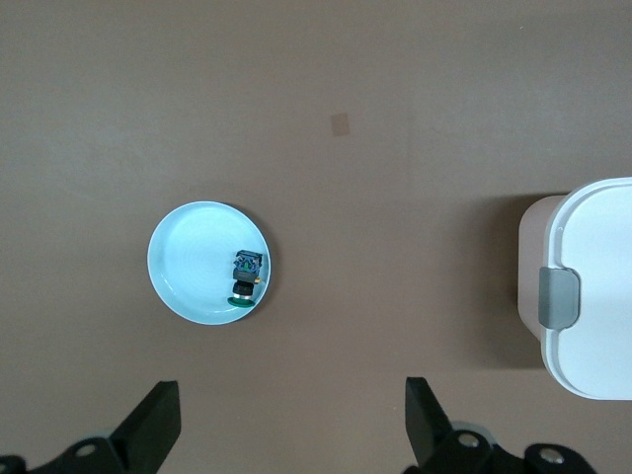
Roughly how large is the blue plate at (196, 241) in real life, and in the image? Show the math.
True size ≈ 18.3 cm
Edge pixels: (208, 201), (208, 324)
Size in pixels = 324 - 201 = 123 px
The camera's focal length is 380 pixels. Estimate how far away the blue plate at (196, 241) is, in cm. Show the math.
Distance from the camera = focal length * true size / size in pixels = 380 * 18.3 / 123 = 56.5 cm
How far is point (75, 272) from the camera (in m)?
0.598
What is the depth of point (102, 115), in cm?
55.8
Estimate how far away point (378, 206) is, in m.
0.545
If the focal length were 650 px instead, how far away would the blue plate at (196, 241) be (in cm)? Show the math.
Distance from the camera = focal length * true size / size in pixels = 650 * 18.3 / 123 = 96.7 cm
